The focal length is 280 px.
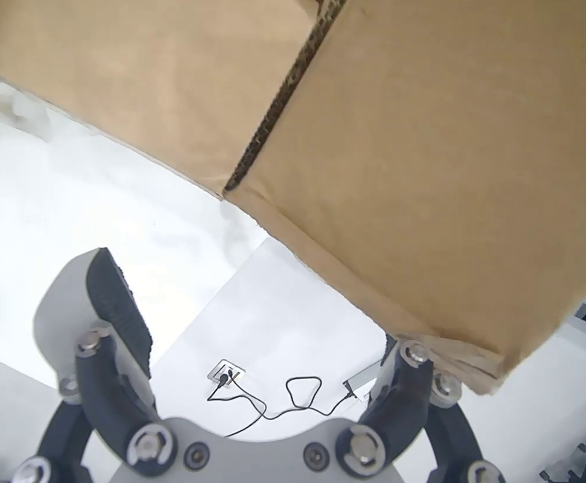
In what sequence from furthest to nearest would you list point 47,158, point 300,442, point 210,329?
point 210,329 → point 47,158 → point 300,442

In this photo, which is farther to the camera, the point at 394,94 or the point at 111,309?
the point at 394,94

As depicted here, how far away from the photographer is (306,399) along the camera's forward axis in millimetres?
1208

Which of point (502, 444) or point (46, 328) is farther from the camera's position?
point (502, 444)

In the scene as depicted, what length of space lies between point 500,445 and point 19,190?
98.42 inches

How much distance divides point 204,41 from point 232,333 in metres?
1.05

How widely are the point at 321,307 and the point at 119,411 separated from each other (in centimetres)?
106.0

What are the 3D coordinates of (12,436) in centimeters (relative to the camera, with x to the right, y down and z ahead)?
(-123.7, 86.2, 97.5)

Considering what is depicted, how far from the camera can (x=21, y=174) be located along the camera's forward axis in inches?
9.41

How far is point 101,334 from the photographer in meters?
0.08

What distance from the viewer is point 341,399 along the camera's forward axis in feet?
4.07

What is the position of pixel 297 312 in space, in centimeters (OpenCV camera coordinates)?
(1.6, 27.2, 107.4)

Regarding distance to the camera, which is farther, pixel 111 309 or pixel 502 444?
pixel 502 444

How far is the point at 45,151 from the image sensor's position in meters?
0.24

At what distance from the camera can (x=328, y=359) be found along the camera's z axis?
117.3 cm

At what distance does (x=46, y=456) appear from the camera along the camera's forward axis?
6.0 centimetres

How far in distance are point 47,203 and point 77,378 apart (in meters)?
0.28

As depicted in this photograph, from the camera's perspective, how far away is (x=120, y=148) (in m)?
0.25

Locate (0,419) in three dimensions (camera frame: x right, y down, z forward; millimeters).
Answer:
(-1247, 759, 939)

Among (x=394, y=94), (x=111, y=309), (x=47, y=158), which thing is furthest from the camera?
(x=47, y=158)

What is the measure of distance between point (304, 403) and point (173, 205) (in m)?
1.21

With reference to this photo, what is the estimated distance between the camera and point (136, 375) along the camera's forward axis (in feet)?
0.27

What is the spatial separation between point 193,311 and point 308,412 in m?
1.15
